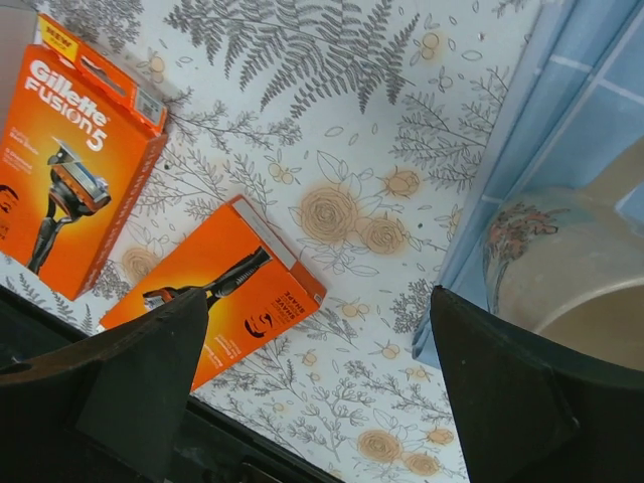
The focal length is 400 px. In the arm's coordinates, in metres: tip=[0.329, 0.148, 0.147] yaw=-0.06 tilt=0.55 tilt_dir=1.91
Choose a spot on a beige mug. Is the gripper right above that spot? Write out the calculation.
Beige mug: pixel (565, 259)
Spot straight below the gripper: (366, 206)
Gap right in the picture ≈ 0.088 m
Gap up in the picture ≈ 0.014 m, ignoring height (the point only appears below the landing spot because of the viewpoint)
Picture right, in the arm's axes = (cos(yaw), sin(yaw)) = (cos(-0.06), sin(-0.06)) = (0.998, -0.060)
Picture up, in the arm's axes = (-sin(yaw), cos(yaw)) = (0.060, 0.998)
Move = gap right × picture right + gap up × picture up = 0.088 × (0.998, -0.060) + 0.014 × (0.060, 0.998) = (0.089, 0.009) m
New position = tip + move = (0.329, 0.148) + (0.089, 0.009) = (0.418, 0.157) m
Length of the move = √(0.089² + 0.009²) = 0.089 m
Lined up (within 0.02 m)? 0.089 ≥ 0.02, so no
